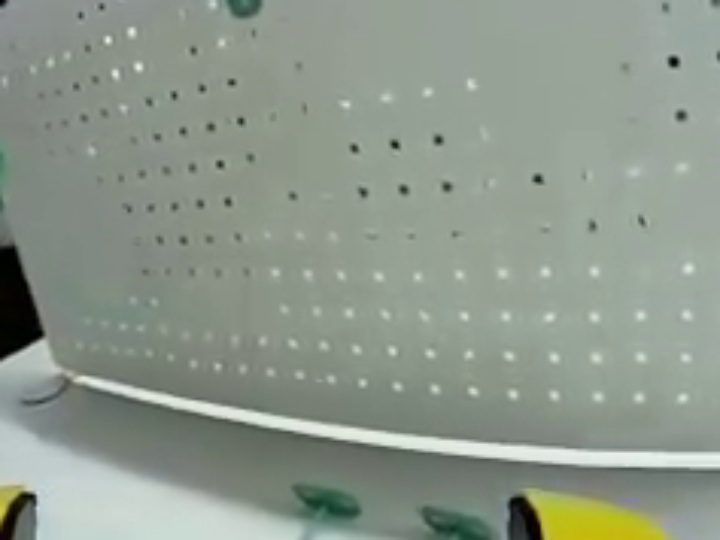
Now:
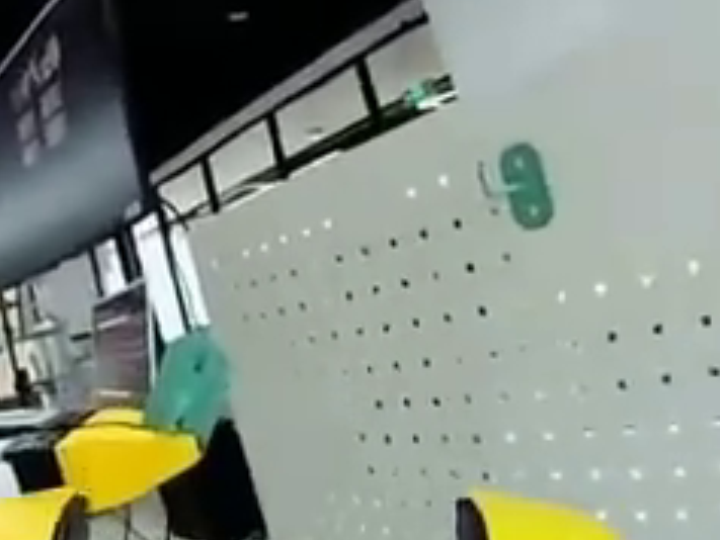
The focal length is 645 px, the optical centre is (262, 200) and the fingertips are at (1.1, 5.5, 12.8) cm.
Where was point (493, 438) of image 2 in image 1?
[253, 237]
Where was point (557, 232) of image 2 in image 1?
[275, 30]
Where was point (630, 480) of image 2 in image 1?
[374, 282]
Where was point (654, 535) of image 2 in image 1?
[400, 333]
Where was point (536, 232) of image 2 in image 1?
[247, 20]
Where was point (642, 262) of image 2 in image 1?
[378, 81]
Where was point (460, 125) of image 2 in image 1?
out of view
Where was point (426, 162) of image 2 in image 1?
out of view
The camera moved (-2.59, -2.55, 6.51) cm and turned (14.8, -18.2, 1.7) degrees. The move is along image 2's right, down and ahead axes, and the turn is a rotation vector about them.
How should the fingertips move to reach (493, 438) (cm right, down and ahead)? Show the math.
In image 1: (253, 237)
Lens distortion: too large to triangulate
Estimated depth ≈ 34.4 cm
Right of the camera ≈ 13.6 cm
Down from the camera ≈ 14.0 cm
From the fingertips = (right, down, depth) - fingertips = (13.6, 14.0, 34.4) - (1.1, 5.5, 12.8) = (12.5, 8.5, 21.6) cm
Between the fingers? no
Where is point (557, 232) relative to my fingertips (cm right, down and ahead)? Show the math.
In image 1: (275, 30)
Lens distortion: too large to triangulate
Estimated depth ≈ 30.2 cm
Right of the camera ≈ 14.9 cm
Down from the camera ≈ 1.6 cm
From the fingertips = (right, down, depth) - fingertips = (14.9, 1.6, 30.2) - (1.1, 5.5, 12.8) = (13.8, -3.9, 17.4) cm
Between the fingers? no
